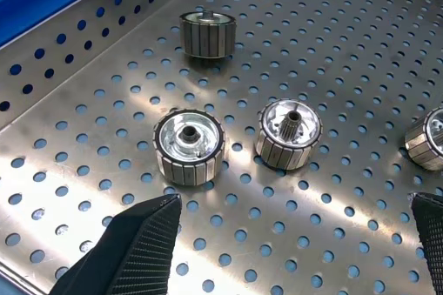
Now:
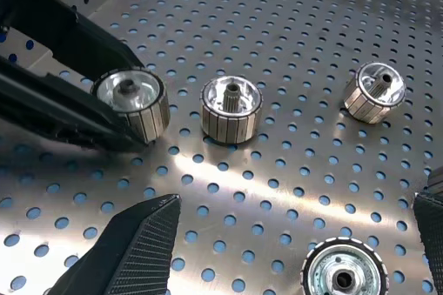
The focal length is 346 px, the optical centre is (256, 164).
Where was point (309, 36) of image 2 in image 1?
[382, 58]
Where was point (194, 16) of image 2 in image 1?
[267, 18]
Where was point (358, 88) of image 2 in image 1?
[424, 134]
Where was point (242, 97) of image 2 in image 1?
[301, 124]
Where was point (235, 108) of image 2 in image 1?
[292, 135]
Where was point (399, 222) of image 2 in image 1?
hidden
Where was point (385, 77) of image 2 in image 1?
out of view
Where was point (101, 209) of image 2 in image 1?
hidden
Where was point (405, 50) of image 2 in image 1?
out of view
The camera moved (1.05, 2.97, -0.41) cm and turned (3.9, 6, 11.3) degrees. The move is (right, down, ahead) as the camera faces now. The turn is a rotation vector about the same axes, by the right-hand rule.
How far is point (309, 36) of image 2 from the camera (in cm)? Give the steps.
Match in image 1: (382, 58)
Lens distortion: small
With the camera's turn undone = (382, 58) rotated by (-3.9, -6, -11.3) degrees = (321, 68)
Parallax in y = 68 - 36 = 32 px
Pixels from centre = 68 - 164 = -96 px
Depth = (focal length * move down - pixels from centre * move ahead) / parallax = (346 * 2.97 - (-96) * (-0.41)) / 32 = (1027.62 - 39.36) / 32 = 988.26 / 32 = 30.9 cm
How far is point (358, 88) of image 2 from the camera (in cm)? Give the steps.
Match in image 1: (424, 134)
Lens distortion: small
With the camera's turn undone = (424, 134) rotated by (-3.9, -6, -11.3) degrees = (374, 131)
Parallax in y = 131 - 88 = 43 px
Pixels from centre = 131 - 164 = -33 px
Depth = (focal length * move down - pixels from centre * move ahead) / parallax = (346 * 2.97 - (-33) * (-0.41)) / 43 = (1027.62 - 13.53) / 43 = 1014.09 / 43 = 23.6 cm
